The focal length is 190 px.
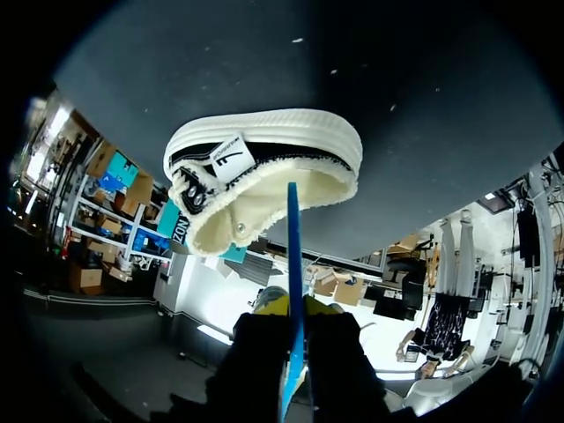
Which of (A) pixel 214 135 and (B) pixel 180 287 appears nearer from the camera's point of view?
(A) pixel 214 135

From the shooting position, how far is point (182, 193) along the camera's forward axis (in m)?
0.158

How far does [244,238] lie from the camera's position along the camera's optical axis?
0.199 m

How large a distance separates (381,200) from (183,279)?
4.203 metres

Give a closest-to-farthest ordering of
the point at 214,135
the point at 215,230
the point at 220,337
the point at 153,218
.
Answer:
the point at 214,135, the point at 215,230, the point at 153,218, the point at 220,337

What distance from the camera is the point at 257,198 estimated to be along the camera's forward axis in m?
0.200

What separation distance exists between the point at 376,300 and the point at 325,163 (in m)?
3.190

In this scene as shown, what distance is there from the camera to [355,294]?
172.2cm

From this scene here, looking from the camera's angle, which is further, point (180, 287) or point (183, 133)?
point (180, 287)

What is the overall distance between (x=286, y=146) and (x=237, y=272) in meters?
3.421

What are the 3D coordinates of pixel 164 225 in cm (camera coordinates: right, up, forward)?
(-42.3, 0.2, 49.7)

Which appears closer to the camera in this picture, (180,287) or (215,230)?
(215,230)

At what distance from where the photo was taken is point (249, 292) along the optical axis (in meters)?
3.288

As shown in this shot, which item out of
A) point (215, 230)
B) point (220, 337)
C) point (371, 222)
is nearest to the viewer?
point (215, 230)

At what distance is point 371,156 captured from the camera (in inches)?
6.04

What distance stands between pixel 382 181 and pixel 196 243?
20.1cm

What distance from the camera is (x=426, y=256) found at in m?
2.338

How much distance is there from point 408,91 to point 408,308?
2.809 metres

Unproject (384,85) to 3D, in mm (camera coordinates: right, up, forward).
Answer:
(57, 88, 81)

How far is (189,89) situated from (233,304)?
375.7 cm

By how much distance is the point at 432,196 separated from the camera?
0.169 m

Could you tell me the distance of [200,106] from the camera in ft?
0.456

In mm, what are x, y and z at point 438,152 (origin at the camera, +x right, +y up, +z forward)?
(120, 61, 110)
